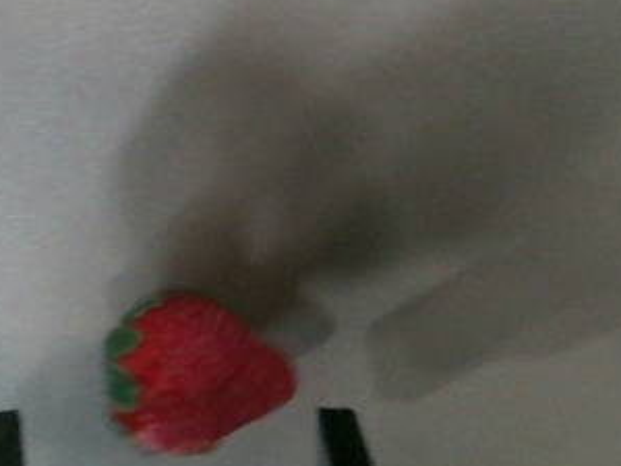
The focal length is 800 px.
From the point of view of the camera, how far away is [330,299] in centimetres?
17.6

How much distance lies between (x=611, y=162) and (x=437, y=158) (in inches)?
1.22

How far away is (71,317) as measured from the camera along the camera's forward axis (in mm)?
188

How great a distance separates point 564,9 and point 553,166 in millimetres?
30

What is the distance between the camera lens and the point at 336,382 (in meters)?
0.19

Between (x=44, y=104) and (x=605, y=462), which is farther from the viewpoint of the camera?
(x=605, y=462)

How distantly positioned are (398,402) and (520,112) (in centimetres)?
7.3

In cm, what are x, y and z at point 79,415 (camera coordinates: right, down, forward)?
(-5.9, 4.6, 20.3)

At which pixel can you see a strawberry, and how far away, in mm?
(199, 373), 160 mm

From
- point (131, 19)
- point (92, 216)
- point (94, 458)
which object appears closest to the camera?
point (131, 19)

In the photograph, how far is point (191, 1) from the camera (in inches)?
5.79

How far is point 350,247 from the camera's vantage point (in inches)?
6.66

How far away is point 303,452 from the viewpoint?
0.20m

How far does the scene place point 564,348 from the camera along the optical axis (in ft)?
0.57

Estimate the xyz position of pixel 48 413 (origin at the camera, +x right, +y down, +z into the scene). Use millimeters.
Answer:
(-67, 46, 204)

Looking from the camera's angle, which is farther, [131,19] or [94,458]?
[94,458]

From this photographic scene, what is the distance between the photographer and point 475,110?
151 millimetres
